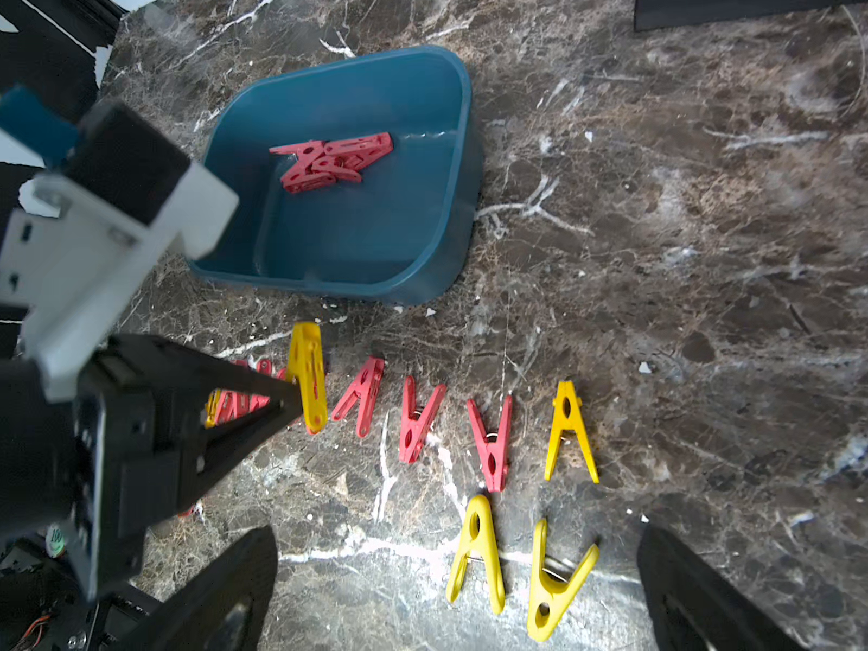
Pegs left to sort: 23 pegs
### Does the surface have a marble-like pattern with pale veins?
Yes, it does

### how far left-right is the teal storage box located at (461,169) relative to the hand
From here, 0.002 m to the right.

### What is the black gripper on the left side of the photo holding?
A yellow clothespin

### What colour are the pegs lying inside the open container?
The pegs inside the container are red.

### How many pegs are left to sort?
There are 23 pegs left to sort.

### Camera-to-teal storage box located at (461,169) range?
0.224 m, roughly.

